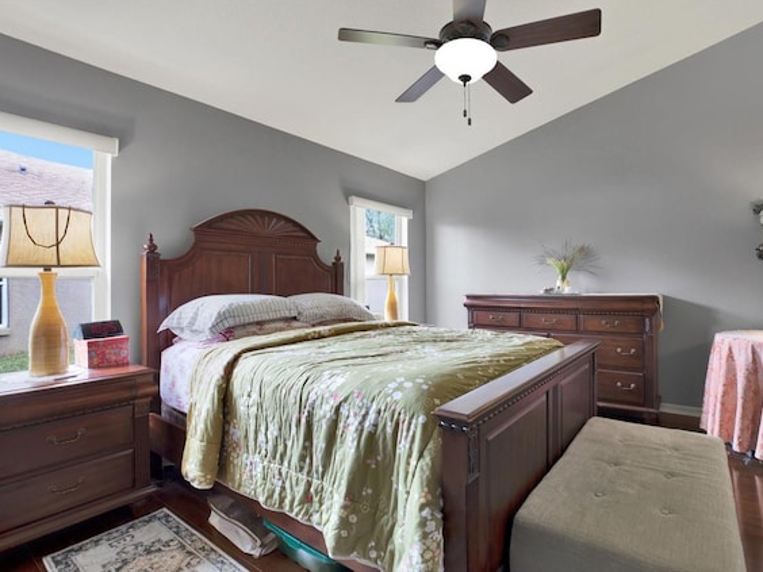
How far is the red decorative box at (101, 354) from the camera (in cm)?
220.3
